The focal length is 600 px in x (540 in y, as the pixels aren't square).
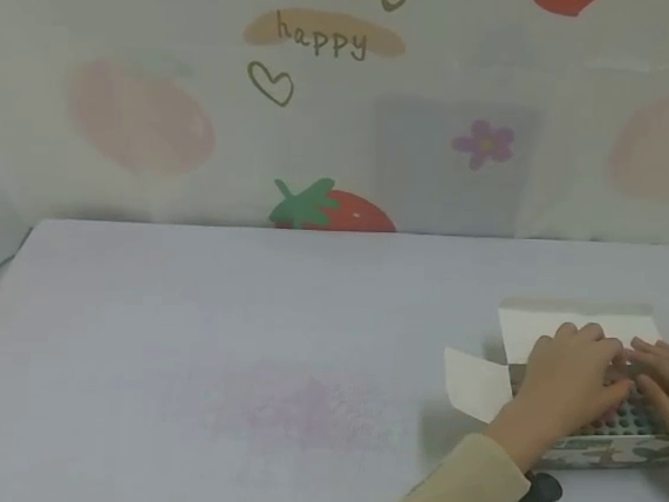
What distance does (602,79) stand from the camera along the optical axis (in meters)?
0.585

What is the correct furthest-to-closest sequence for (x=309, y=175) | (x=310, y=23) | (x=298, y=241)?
1. (x=298, y=241)
2. (x=309, y=175)
3. (x=310, y=23)

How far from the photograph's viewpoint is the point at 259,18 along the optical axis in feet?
1.947

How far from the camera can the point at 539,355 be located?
50.3 cm

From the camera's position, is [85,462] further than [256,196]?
No

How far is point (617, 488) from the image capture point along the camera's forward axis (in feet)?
1.714

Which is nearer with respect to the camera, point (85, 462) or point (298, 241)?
point (85, 462)

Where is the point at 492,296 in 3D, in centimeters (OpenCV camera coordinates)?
(19.5, 6.3, 72.7)

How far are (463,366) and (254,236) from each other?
396 millimetres

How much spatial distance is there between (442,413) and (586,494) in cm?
15.5

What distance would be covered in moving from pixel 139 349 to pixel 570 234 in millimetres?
534

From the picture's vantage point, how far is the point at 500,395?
510 mm

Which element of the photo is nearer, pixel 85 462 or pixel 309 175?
pixel 85 462

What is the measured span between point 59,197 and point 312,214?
0.986 ft

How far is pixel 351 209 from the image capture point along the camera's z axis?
769 mm

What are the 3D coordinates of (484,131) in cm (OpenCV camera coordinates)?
(16.5, -14.8, 64.9)

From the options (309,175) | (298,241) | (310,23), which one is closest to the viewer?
(310,23)

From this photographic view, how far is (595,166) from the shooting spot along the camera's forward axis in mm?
670

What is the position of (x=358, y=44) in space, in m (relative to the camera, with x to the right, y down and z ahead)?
(0.024, -0.221, 0.582)

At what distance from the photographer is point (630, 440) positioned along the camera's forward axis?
501mm

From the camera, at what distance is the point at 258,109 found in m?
0.679

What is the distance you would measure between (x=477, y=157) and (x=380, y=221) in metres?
0.163

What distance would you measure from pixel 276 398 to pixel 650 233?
1.718ft
